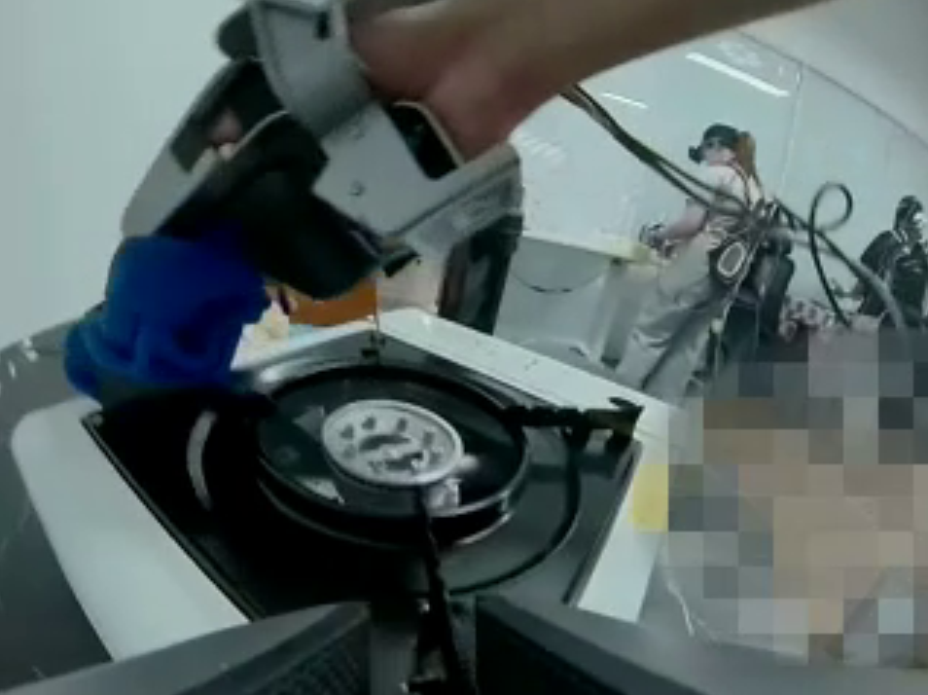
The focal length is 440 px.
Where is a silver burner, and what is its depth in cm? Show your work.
Location: (395, 445)
Endpoints: (322, 443), (459, 443)
Size in the image = 459 - 322 = 137 px
True size ≈ 6.3 cm
Distance = focal length · true size / size in the image = 440 · 6.3 / 137 = 20.2 cm
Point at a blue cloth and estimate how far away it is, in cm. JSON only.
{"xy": [176, 310], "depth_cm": 18.0}
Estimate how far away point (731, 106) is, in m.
2.328
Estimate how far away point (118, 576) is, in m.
0.126
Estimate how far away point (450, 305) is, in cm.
51.5
